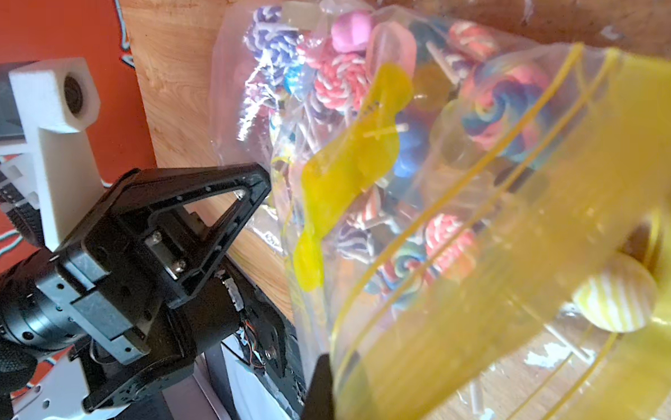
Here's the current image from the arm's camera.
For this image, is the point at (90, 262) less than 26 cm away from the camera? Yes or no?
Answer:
yes
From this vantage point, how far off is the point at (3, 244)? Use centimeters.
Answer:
The depth is 56.7 cm.
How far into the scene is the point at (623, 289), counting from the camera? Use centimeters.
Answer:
It's about 10.5 cm away.
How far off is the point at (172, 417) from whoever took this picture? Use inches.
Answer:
Approximately 28.5 in.
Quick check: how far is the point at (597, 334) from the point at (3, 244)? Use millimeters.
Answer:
roughly 720 mm
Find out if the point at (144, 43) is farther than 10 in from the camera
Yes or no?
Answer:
yes
